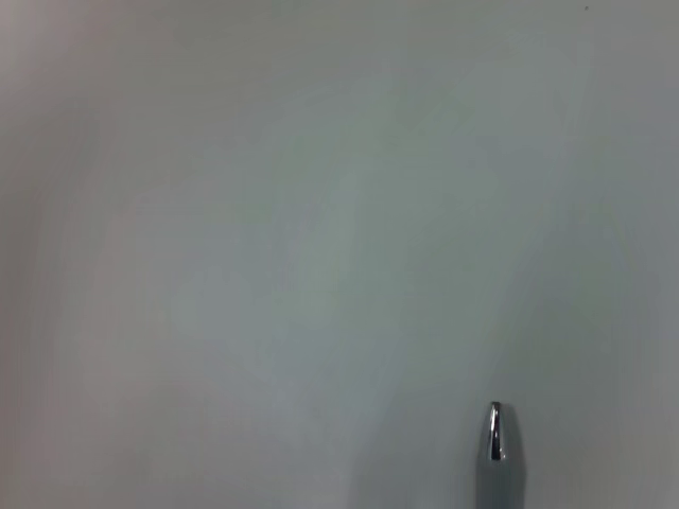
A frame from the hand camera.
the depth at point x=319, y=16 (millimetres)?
213 millimetres.
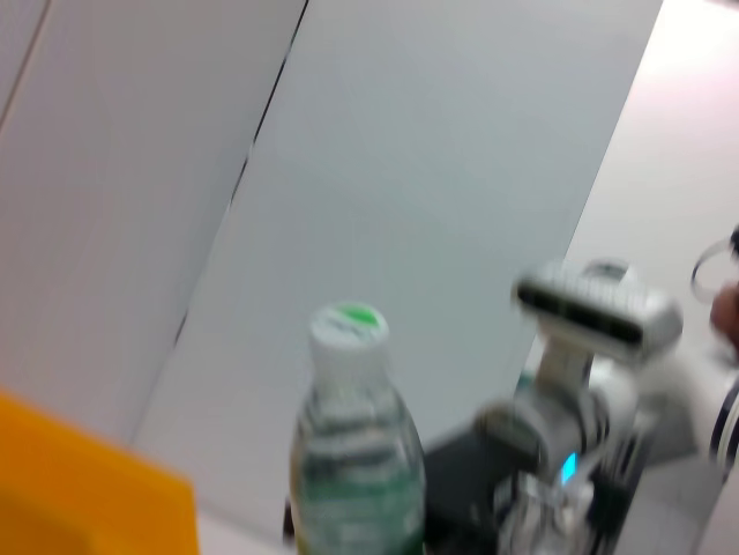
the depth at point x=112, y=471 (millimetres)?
522 millimetres.
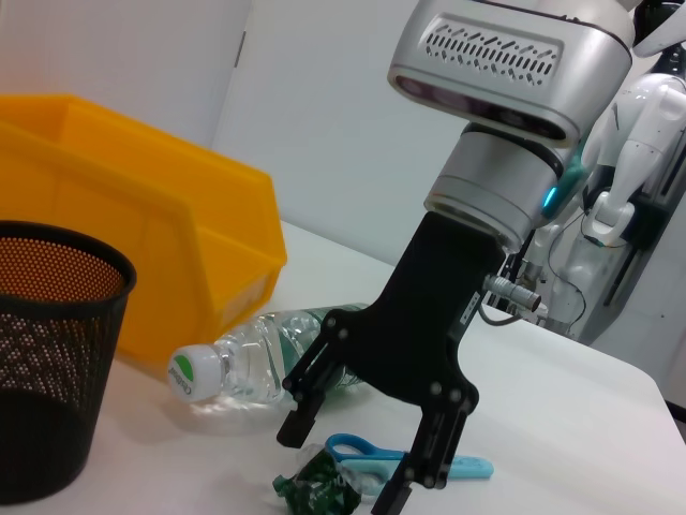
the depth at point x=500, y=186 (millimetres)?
304 millimetres.
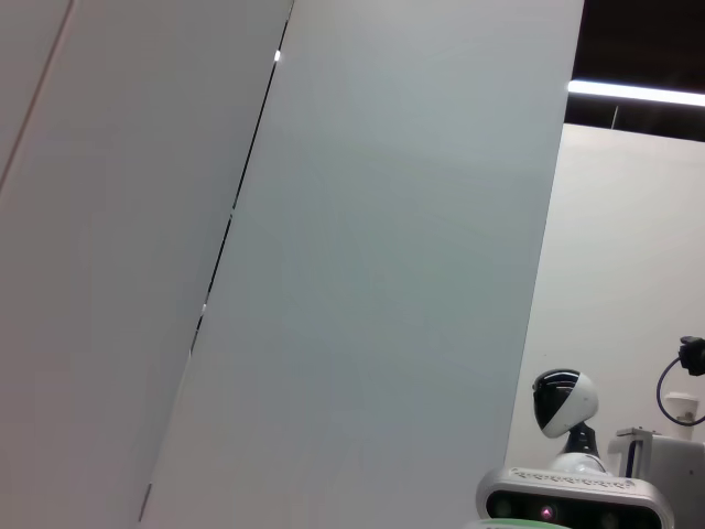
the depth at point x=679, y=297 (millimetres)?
2710 millimetres.
